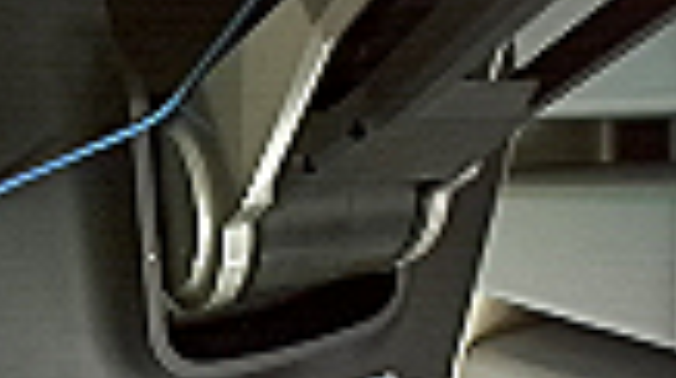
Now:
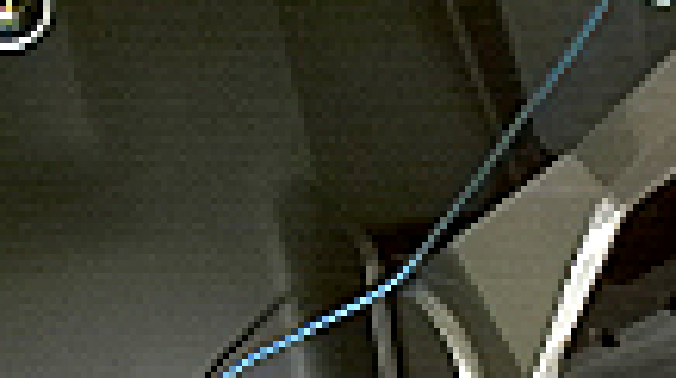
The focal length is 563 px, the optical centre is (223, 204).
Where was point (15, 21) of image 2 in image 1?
out of view
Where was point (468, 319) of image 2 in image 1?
[210, 148]
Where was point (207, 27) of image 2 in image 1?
out of view
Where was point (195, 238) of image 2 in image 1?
out of view
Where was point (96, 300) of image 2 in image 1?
out of view
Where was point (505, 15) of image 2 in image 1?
out of view
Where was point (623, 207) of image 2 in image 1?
[324, 20]
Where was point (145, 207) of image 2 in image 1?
out of view
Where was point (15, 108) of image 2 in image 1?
out of view
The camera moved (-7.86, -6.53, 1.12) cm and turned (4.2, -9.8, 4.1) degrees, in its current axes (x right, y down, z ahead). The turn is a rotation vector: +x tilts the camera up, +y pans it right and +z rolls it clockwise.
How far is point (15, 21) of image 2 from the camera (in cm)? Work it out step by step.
Match in image 1: out of view, so can't triangulate
Depth ≈ 31.8 cm
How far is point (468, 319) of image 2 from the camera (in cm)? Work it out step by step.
Match in image 1: (210, 148)
Lens distortion: small
Without the rotation = (210, 148) rotated by (-4.2, 9.8, -4.1) degrees = (304, 187)
Shift in x = 304 − 468 = -164 px
Pixels from centre = 304 − 223 = 81 px
Depth = (focal length × move right − pixels from centre × move ahead) / shift = (563 × (-7.86) − 81 × 1.12) / (-164) = (-4425.18 − 90.72) / (-164) = -4515.9 / (-164) = 27.5 cm
